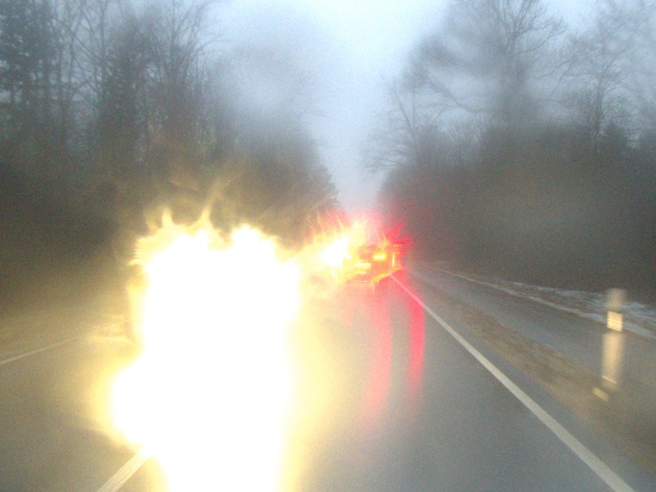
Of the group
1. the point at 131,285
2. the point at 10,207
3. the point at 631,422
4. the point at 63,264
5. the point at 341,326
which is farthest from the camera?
the point at 131,285

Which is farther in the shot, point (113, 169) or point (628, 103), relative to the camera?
point (113, 169)

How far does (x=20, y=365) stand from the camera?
1172cm

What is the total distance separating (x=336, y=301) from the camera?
85.0 ft

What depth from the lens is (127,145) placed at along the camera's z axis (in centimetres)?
4039

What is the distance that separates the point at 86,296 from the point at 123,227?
1230 centimetres

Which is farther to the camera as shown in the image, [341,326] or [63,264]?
[63,264]

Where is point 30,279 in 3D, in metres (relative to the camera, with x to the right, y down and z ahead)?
(-8.76, 0.94, 23.85)

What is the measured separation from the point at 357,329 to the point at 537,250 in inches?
783

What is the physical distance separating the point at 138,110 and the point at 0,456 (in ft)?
121

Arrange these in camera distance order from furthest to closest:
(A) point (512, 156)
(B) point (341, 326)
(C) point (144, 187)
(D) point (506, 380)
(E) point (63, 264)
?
(A) point (512, 156) → (C) point (144, 187) → (E) point (63, 264) → (B) point (341, 326) → (D) point (506, 380)

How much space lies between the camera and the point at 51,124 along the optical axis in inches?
1619

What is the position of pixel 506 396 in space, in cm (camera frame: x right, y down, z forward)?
(191, 153, 830)

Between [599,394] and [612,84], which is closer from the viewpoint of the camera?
[599,394]

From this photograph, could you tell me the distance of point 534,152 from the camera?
4454 cm

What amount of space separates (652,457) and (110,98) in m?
38.4

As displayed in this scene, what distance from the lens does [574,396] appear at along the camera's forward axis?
27.2 ft

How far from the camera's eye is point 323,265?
25.9m

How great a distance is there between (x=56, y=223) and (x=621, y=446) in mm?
22654

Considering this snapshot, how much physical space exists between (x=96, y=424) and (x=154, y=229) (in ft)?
139

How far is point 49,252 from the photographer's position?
2595 centimetres

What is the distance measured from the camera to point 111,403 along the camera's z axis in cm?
799

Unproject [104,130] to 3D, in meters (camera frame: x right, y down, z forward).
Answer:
(-11.10, -5.48, 40.02)
